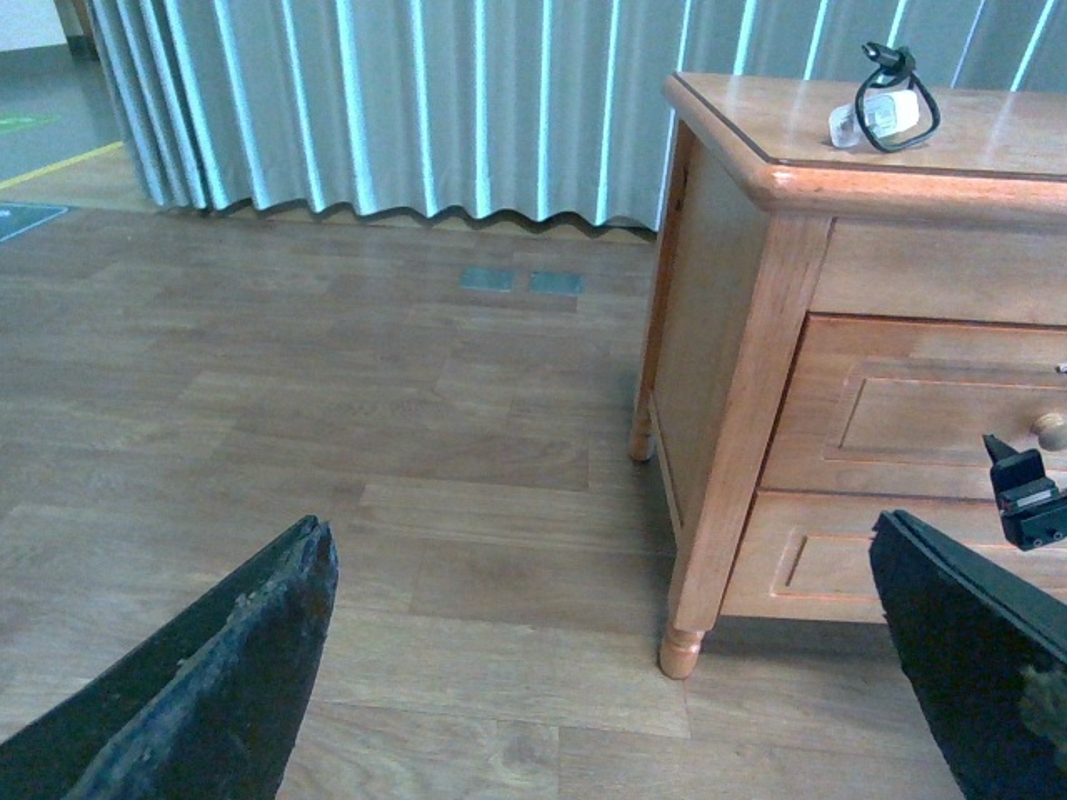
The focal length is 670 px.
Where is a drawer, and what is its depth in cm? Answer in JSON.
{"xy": [891, 407], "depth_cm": 47.3}
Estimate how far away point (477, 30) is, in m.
1.588
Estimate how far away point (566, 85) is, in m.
1.690
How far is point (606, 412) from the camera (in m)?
1.100
